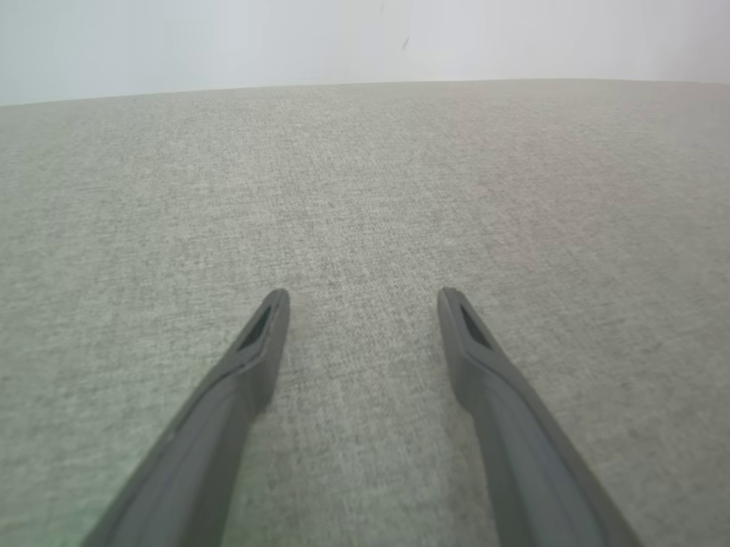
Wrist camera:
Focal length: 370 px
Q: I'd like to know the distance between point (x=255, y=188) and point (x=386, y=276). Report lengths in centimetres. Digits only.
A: 7.1
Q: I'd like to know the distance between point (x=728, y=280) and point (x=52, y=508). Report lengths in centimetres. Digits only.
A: 21.1
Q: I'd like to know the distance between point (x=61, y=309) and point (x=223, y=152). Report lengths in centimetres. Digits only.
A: 10.0
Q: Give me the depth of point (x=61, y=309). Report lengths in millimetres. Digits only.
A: 103
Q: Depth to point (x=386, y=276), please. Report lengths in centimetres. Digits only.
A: 11.9
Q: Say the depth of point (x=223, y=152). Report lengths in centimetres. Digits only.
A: 17.3
